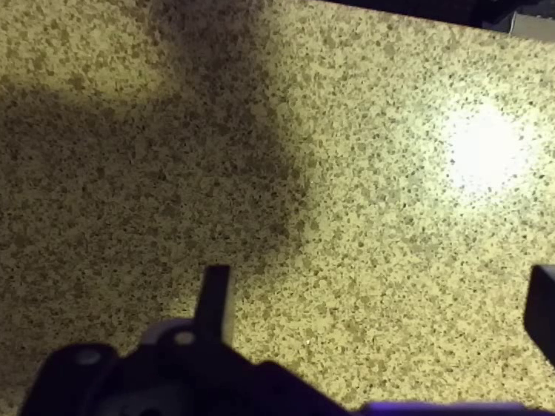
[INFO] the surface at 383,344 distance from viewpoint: 42.9 centimetres
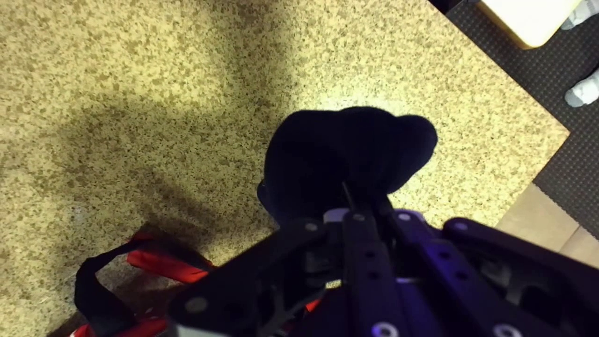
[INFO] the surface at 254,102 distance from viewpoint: 43.2 centimetres
